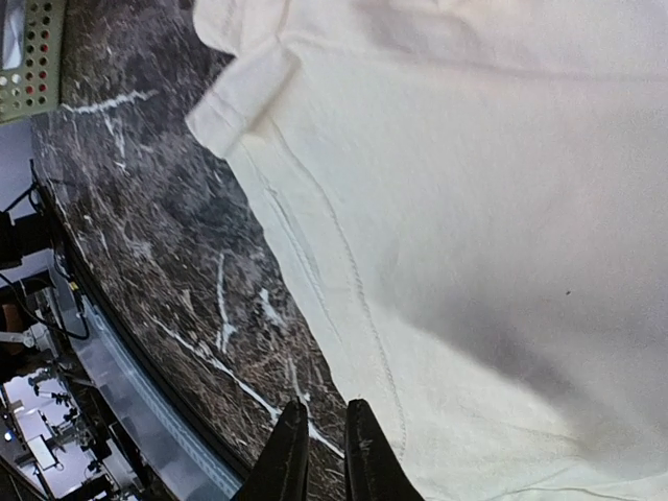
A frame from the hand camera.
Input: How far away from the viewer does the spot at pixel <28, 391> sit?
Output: 239.9 centimetres
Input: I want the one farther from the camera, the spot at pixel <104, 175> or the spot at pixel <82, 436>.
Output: The spot at pixel <82, 436>
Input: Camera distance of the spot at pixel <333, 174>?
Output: 11.6 centimetres
